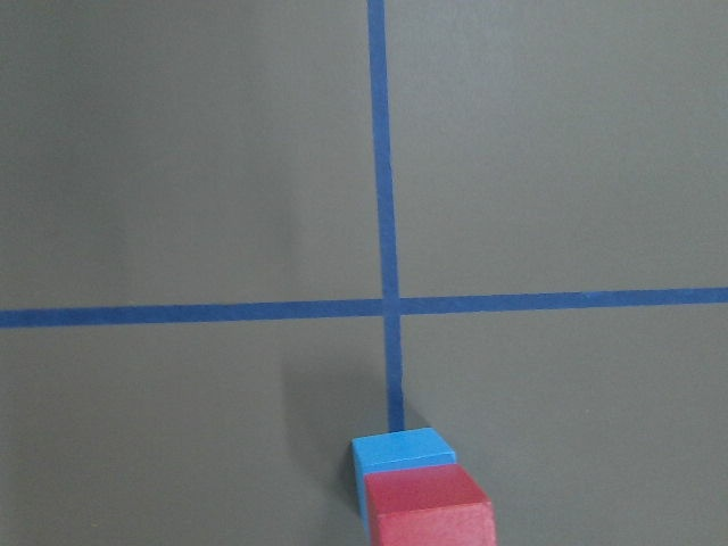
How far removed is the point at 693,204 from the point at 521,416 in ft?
0.49

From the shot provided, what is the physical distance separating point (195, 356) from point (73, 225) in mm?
86

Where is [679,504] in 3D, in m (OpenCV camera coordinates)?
(0.178, 0.130, 0.297)

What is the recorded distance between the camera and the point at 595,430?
0.29 m

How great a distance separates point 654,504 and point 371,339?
18.7 cm

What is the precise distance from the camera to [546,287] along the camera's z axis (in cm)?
28.3

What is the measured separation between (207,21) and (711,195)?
0.926ft

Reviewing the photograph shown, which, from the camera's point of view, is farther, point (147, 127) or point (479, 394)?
point (479, 394)

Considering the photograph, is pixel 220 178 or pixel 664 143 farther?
pixel 664 143

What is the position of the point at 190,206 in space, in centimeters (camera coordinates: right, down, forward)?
(-8.6, -3.4, 26.1)

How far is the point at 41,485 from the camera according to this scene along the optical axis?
25.8cm

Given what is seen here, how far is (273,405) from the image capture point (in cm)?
26.9

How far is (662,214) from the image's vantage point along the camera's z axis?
11.36 inches

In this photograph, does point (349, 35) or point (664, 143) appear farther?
point (664, 143)

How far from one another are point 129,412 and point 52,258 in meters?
0.08

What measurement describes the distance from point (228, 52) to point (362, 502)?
23.2cm

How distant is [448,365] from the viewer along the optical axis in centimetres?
27.9

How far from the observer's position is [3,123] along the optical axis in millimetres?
249

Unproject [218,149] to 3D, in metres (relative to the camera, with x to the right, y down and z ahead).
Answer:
(-0.072, -0.062, 0.261)

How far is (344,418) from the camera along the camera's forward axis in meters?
0.27

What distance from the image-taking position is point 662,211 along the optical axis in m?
0.29
